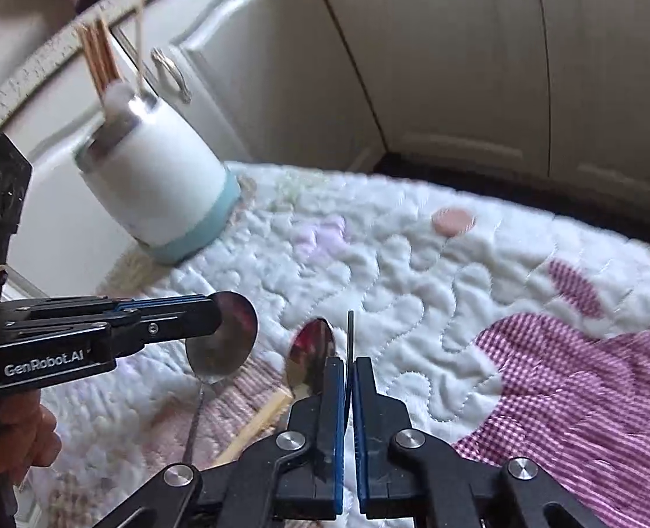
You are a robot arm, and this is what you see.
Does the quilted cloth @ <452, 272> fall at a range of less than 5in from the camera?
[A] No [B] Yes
[A] No
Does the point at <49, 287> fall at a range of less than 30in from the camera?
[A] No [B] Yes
[B] Yes
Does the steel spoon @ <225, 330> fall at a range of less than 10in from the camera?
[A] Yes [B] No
[A] Yes
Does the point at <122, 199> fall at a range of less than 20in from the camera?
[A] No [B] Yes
[B] Yes
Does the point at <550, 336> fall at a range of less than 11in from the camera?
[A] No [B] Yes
[B] Yes
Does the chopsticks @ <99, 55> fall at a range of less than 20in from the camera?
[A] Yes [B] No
[A] Yes
